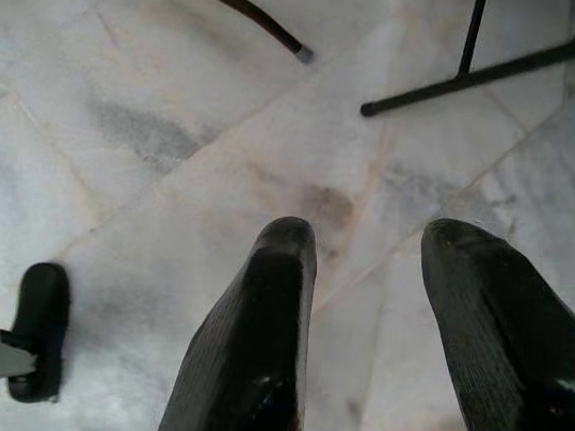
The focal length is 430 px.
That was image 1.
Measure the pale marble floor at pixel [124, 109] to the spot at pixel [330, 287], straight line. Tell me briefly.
Around 433 millimeters, point to point.
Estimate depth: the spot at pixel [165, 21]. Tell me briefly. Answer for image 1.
Somewhere near 721 millimeters.
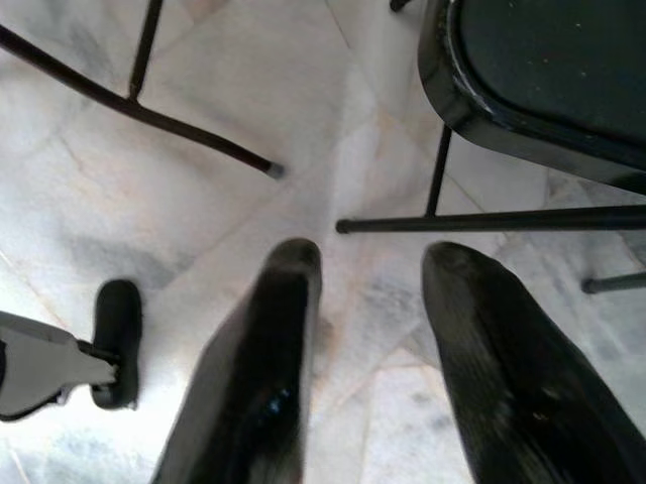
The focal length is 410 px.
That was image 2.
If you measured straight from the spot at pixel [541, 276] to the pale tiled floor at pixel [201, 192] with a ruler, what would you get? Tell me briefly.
About 600 millimeters apart.
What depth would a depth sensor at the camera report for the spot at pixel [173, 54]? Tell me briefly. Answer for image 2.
About 707 millimeters.
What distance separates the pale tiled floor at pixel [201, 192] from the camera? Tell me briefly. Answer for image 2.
Depth: 677 millimeters.
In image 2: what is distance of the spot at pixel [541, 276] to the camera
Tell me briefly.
Close to 710 millimeters.
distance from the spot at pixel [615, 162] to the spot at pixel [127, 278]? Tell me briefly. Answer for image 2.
Best guess: 650 millimeters.
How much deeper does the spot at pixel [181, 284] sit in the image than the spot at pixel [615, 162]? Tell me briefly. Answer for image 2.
364 millimeters more distance.
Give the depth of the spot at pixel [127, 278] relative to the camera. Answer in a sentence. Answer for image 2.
Its depth is about 655 millimeters.
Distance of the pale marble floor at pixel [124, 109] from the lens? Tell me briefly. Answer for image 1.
Somewhere near 696 millimeters.
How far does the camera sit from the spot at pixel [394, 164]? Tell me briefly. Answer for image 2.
Roughly 706 millimeters from the viewpoint.
